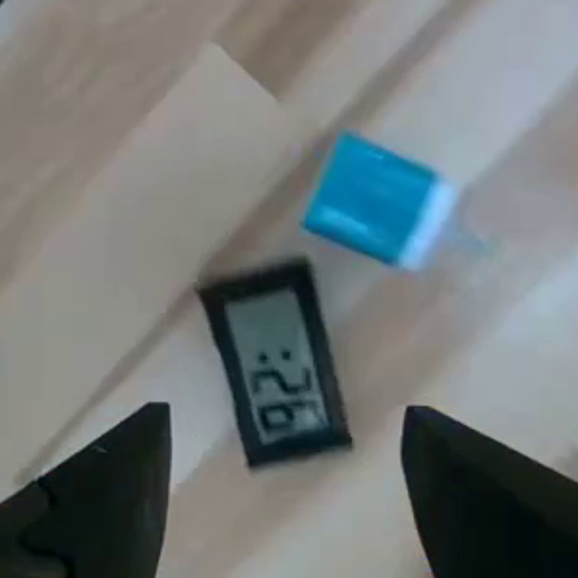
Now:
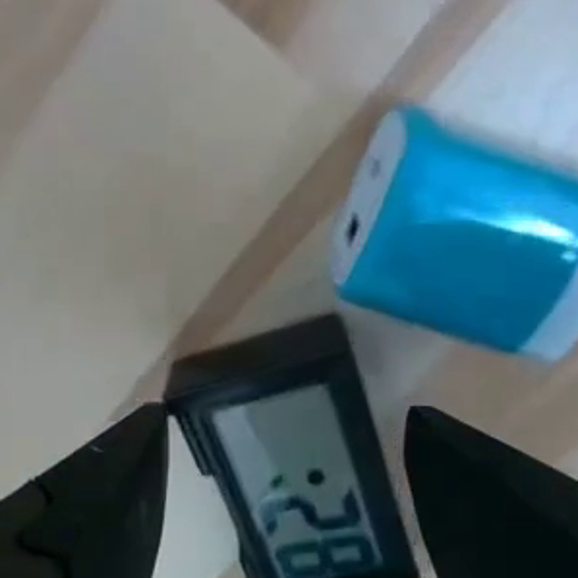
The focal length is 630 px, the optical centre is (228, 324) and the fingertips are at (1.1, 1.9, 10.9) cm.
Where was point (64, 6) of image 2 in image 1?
[163, 72]
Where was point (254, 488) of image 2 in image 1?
[247, 361]
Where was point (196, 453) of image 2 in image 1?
[213, 333]
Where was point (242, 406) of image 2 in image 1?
[243, 302]
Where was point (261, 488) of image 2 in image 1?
[252, 362]
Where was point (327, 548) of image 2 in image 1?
[291, 408]
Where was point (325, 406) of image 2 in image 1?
[294, 305]
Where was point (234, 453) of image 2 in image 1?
[236, 335]
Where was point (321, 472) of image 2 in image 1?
[289, 352]
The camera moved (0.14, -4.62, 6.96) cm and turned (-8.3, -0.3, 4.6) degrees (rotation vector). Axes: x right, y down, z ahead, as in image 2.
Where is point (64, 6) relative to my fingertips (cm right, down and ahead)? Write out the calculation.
Match in image 1: (163, 72)
Lens distortion: small
Corrected for the turn = (163, 72) rotated by (8.3, 0.3, -4.6) degrees = (136, -34)
Disparity in x = 136 − 64 = 72 px
Pixels from centre = 136 − 228 = -92 px
Depth = (focal length × move right − pixels from centre × move ahead) / disparity = (630 × 0.14 − (-92) × 6.96) / 72 = (88.2 − (-640.32)) / 72 = 728.52 / 72 = 10.1 cm
Right of the camera = (x − centre x) × depth / focal length = (64 − 228) × 10.1 / 630 = -2.6 cm
Down from the camera = (y − centre y) × depth / focal length = (6 − 324) × 10.1 / 630 = -5.1 cm
Offset = (right, down, depth) − fingertips = (-2.6, -5.1, 10.1) − (1.1, 1.9, 10.9) = (-3.7, -7.0, -0.8) cm
Between the fingers? no
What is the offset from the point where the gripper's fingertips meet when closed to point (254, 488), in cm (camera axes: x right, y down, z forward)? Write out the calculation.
Match in image 1: (247, 361)
Lens distortion: small
Corrected for the turn = (247, 361) rotated by (8.3, 0.3, -4.6) degrees = (250, 268)
Disparity in y = 268 − 488 = -220 px
Pixels from centre = 268 − 324 = -56 px
Depth = (focal length × move down − pixels from centre × move ahead) / disparity = (630 × (-4.62) − (-56) × 6.96) / (-220) = (-2910.6 − (-389.76)) / (-220) = -2520.84 / (-220) = 11.5 cm
Right of the camera = (x − centre x) × depth / focal length = (254 − 228) × 11.5 / 630 = 0.5 cm
Down from the camera = (y − centre y) × depth / focal length = (488 − 324) × 11.5 / 630 = 3.0 cm
Offset = (right, down, depth) − fingertips = (0.5, 3.0, 11.5) − (1.1, 1.9, 10.9) = (-0.6, 1.1, 0.6) cm
Between the fingers? maybe
